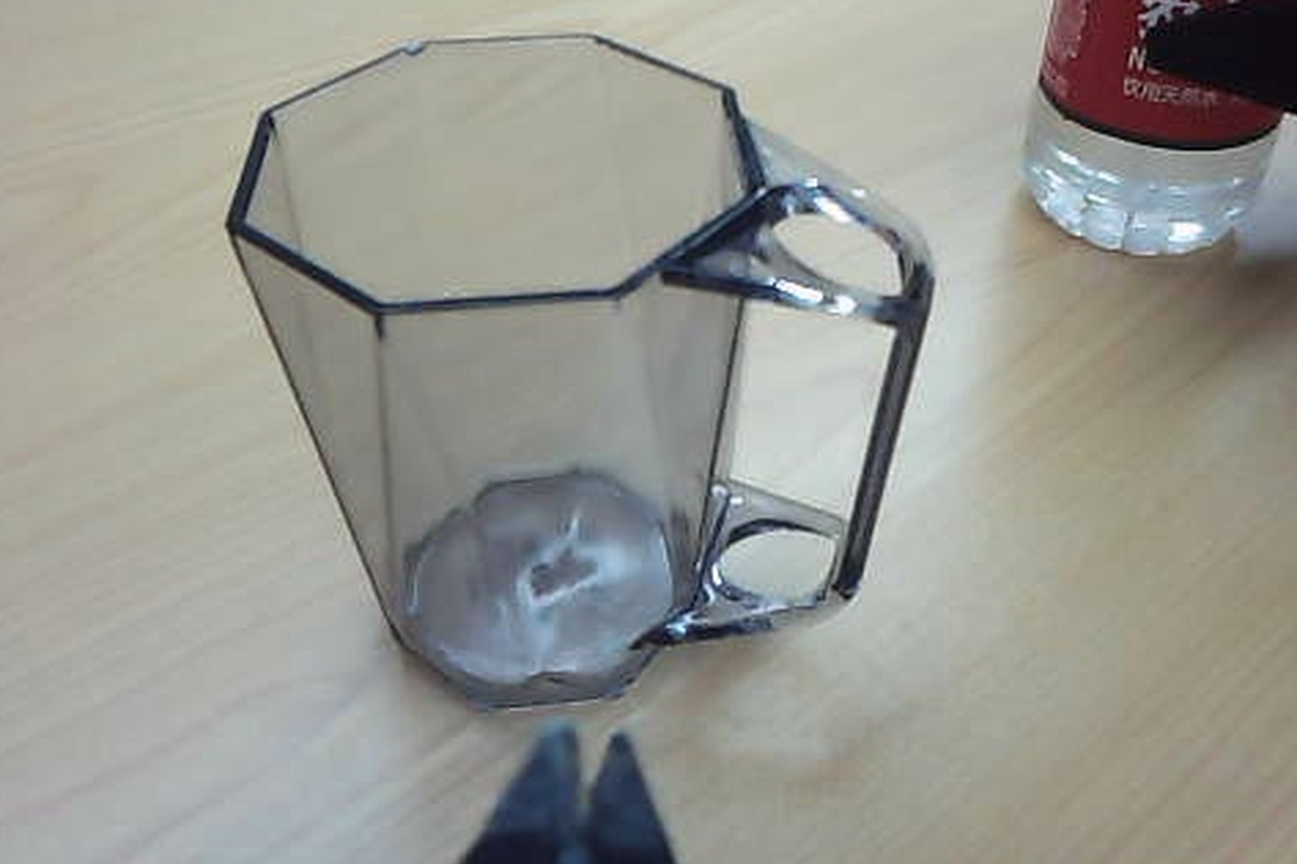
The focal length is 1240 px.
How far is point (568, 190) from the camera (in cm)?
23.4
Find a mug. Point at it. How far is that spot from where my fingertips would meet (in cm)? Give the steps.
Where the fingertips would meet: at (587, 779), depth: about 9.5 cm
Mug: at (505, 242), depth: about 23.8 cm
Ahead = object depth - fingertip depth = 23.8 - 9.5 = 14.3 cm
Right of the fingertips: about -3.0 cm
Down from the fingertips: about -4.5 cm
Distance = sqrt(ahead^2 + right^2 + down^2) = sqrt(14.3^2 + (-3.0)^2 + (-4.5)^2) = 15.3 cm
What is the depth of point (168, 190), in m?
0.368
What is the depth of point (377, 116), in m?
0.213
